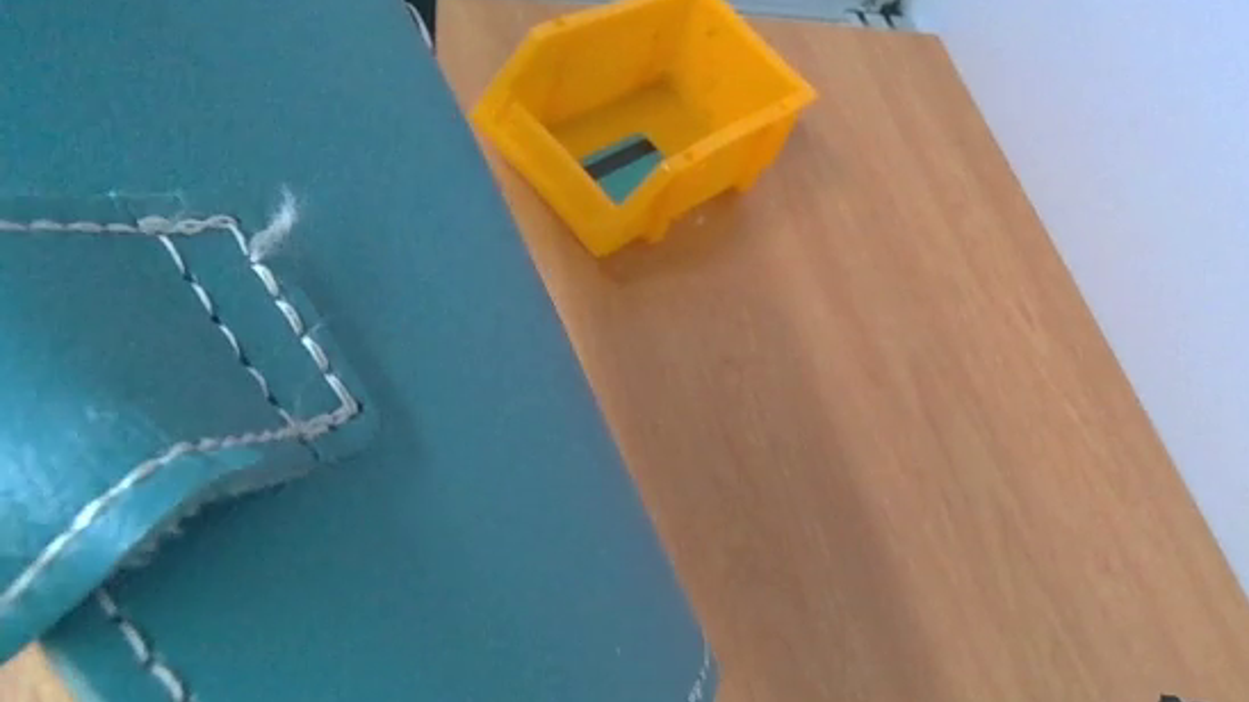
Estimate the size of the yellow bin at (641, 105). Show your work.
Physical size ≈ 13.9 cm
Edges: (561, 19), (720, 191)
Apparent size = √((720 − 561)² + (191 − 19)²) = 234 px
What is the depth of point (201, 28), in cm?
7.8
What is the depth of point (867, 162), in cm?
68.4
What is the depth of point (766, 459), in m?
0.53
